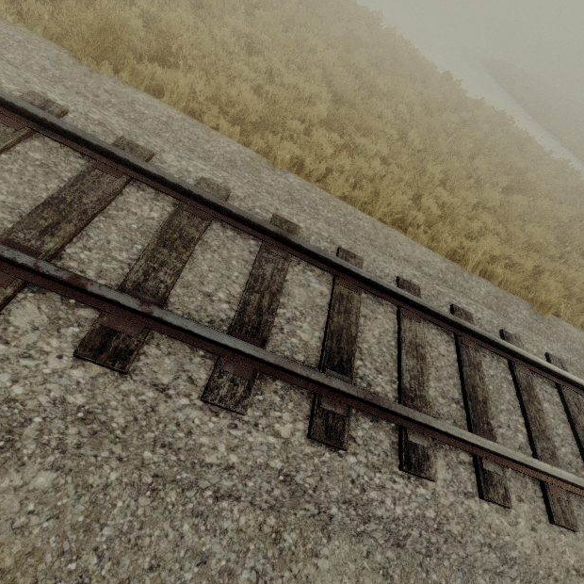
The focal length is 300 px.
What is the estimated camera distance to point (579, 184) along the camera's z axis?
15.4 meters

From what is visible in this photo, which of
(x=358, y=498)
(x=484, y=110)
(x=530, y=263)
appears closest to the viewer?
(x=358, y=498)

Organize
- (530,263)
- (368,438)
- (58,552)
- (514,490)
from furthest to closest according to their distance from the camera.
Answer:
(530,263)
(514,490)
(368,438)
(58,552)

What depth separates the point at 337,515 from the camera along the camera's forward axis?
2511mm

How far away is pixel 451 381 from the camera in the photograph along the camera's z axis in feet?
12.4

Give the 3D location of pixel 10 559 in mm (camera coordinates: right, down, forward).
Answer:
(-1635, 1559, 1710)

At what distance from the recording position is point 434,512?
2795 mm

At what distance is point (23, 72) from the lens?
11.6ft

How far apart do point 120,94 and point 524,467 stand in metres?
6.95

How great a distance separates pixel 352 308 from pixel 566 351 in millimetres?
4728

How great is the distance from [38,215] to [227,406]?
2.34 meters

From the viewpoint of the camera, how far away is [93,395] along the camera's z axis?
85.4 inches

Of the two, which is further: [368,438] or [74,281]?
[368,438]

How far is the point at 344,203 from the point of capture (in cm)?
519

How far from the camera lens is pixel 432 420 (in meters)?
3.03

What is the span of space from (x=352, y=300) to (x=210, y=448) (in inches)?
88.8

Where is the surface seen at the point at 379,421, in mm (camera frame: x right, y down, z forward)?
(877, 1309, 3033)

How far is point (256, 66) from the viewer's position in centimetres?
684

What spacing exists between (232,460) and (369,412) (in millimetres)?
1385

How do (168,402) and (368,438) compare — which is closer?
(168,402)

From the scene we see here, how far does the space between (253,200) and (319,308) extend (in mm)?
1715

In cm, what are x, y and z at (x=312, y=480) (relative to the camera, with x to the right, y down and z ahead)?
(17, 158, 251)
